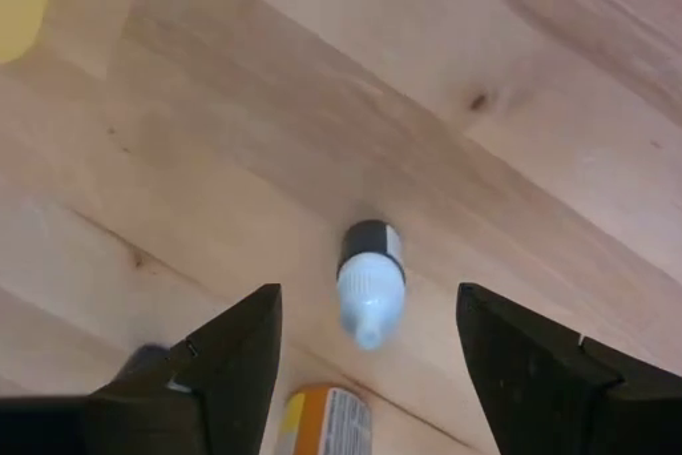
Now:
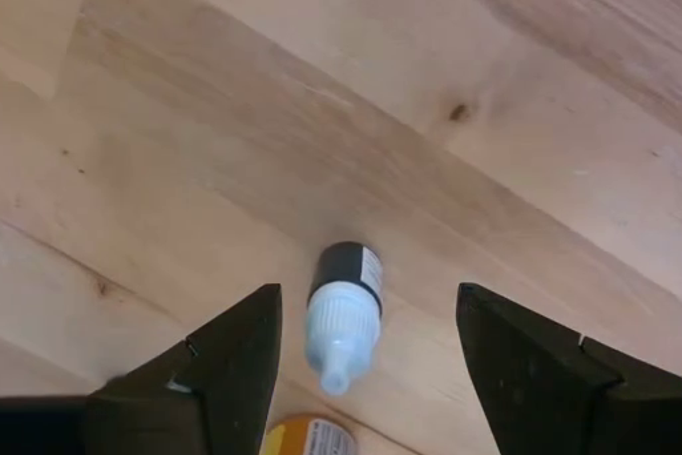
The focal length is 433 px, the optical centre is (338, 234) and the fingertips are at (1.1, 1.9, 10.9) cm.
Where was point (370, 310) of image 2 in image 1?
[396, 279]
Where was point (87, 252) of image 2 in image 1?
[124, 225]
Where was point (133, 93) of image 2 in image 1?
[180, 77]
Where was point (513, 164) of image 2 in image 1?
[527, 151]
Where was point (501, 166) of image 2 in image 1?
[516, 153]
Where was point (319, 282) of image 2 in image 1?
[349, 254]
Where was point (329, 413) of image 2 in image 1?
[345, 383]
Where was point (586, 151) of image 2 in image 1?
[594, 140]
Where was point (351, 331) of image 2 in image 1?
[382, 295]
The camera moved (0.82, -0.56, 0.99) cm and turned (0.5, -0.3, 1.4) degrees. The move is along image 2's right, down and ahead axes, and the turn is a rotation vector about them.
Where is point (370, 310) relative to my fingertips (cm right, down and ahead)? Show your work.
In image 1: (396, 279)
Lens distortion: small
Corrected for the turn = (396, 279) rotated by (-0.5, 0.3, -1.4) degrees = (399, 281)
Parallax in x = 399 - 370 = 29 px
Pixels from centre = 399 - 338 = 61 px
Depth = (focal length * move right - pixels from centre * move ahead) / parallax = (433 * 0.82 - 61 * 0.99) / 29 = (355.06 - 60.39) / 29 = 294.67 / 29 = 10.2 cm
Right of the camera = (x - centre x) * depth / focal length = (370 - 338) * 10.2 / 433 = 0.8 cm
Down from the camera = (y - centre y) * depth / focal length = (310 - 234) * 10.2 / 433 = 1.8 cm
From the fingertips = (right, down, depth) - fingertips = (0.8, 1.8, 10.2) - (1.1, 1.9, 10.9) = (-0.3, -0.1, -0.7) cm
Is that point where the fingertips would close? yes
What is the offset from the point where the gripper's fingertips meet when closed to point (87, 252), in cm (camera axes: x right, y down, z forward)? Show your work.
In image 1: (124, 225)
Lens distortion: small
Corrected for the turn = (124, 225) rotated by (-0.5, 0.3, -1.4) degrees = (127, 234)
Parallax in x = 127 - 87 = 40 px
Pixels from centre = 127 - 338 = -211 px
Depth = (focal length * move right - pixels from centre * move ahead) / parallax = (433 * 0.82 - (-211) * 0.99) / 40 = (355.06 - (-208.89)) / 40 = 563.95 / 40 = 14.1 cm
Right of the camera = (x - centre x) * depth / focal length = (87 - 338) * 14.1 / 433 = -8.2 cm
Down from the camera = (y - centre y) * depth / focal length = (252 - 234) * 14.1 / 433 = 0.6 cm
From the fingertips = (right, down, depth) - fingertips = (-8.2, 0.6, 14.1) - (1.1, 1.9, 10.9) = (-9.3, -1.3, 3.2) cm
Is that point where the fingertips would close? no
